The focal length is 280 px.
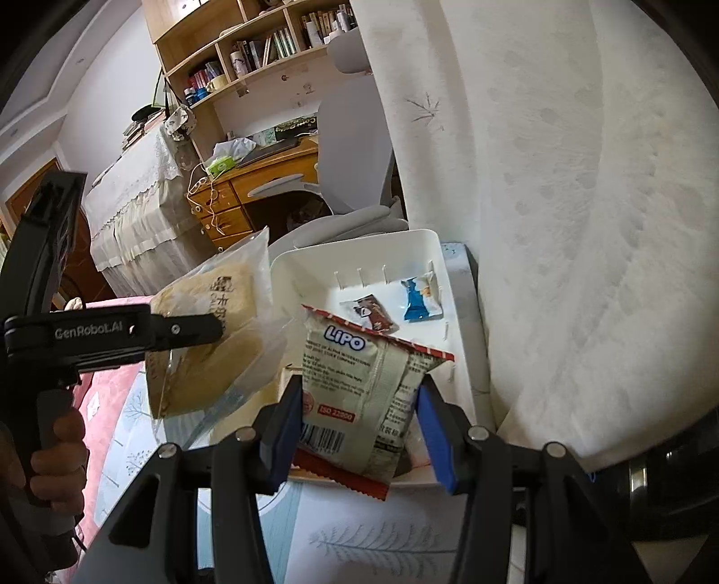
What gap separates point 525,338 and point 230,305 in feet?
0.603

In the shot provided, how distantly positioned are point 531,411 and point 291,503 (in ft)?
0.868

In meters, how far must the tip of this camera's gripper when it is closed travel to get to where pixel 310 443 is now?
0.038

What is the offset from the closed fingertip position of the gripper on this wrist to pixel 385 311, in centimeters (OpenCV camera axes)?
(3.7, -3.4, 27.6)

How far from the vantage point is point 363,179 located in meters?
0.748

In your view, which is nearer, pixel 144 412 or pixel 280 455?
pixel 280 455

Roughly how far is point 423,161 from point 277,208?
1.374m

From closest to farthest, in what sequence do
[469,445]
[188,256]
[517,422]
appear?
[469,445] → [517,422] → [188,256]

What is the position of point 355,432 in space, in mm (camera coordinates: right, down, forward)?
(-2, 51, 106)

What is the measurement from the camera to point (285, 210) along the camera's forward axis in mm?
1628

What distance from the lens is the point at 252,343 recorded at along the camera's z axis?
0.499ft

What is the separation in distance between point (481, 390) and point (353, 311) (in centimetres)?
21.8

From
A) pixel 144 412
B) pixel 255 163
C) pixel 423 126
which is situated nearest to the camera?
pixel 423 126

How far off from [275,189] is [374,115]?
1.650 ft

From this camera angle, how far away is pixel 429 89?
0.890 feet

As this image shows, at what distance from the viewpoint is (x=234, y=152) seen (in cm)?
129.9

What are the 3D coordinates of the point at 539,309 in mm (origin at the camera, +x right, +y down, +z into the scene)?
(92, 0, 119)

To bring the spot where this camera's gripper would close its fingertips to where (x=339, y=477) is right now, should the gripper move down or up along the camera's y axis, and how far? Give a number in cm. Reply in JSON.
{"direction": "down", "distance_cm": 3.9}

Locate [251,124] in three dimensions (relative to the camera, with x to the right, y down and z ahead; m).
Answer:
(-0.687, -1.175, 1.360)

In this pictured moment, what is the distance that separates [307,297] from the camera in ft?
1.507

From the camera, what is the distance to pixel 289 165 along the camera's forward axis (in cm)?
104.9

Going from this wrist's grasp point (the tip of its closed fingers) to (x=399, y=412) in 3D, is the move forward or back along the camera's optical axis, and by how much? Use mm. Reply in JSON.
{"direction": "back", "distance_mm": 23}

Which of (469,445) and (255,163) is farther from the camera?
(255,163)

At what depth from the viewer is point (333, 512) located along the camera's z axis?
0.232 metres

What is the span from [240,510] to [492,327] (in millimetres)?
240

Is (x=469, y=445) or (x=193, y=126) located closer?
(x=469, y=445)

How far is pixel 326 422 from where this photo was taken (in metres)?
0.107
